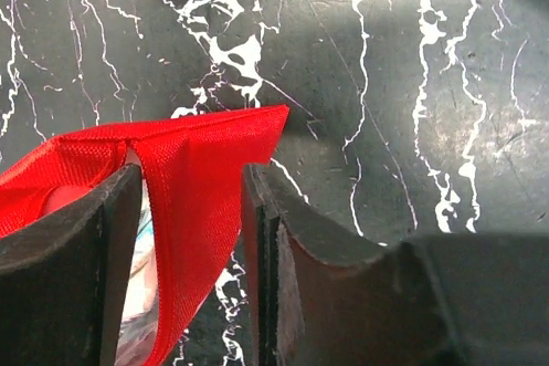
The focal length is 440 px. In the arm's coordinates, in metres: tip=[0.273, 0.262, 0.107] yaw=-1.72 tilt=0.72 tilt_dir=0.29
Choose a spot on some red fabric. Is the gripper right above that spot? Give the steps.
Red fabric: pixel (192, 156)
Where the gripper would land: (221, 143)
Offset right in the picture: about -0.008 m
Offset up in the picture: about -0.002 m
Picture right, in the arm's axes = (cos(yaw), sin(yaw)) = (cos(-1.72), sin(-1.72)) = (-0.149, -0.989)
Picture up, in the arm's axes = (-sin(yaw), cos(yaw)) = (0.989, -0.149)
Move = offset right * picture right + offset up * picture up = -0.008 * (-0.149, -0.989) + (-0.002) * (0.989, -0.149) = (-0.001, 0.008) m
Target = tip + move = (0.273, 0.262) + (-0.001, 0.008) = (0.272, 0.270) m
Distance to move = sqrt((-0.001)^2 + 0.008^2) = 0.008 m
Lined up (within 0.02 m)? 0.008 < 0.02, so yes
